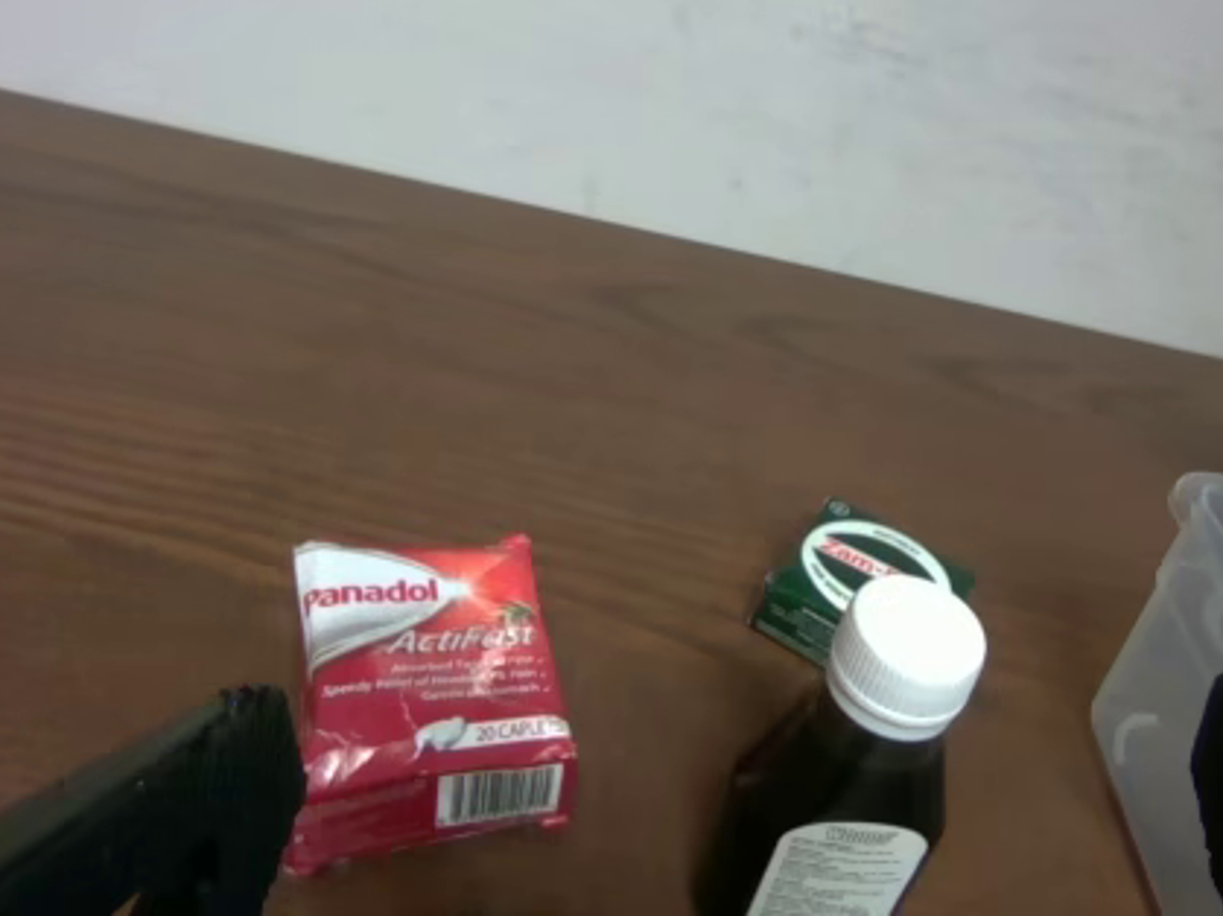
- Scanning this image left to right, as in English, would you reach the white cap @ [909, 637] before or after the centre?
- After.
- Would the white cap @ [909, 637] mostly fit inside a crop of the image's right half?
- Yes.
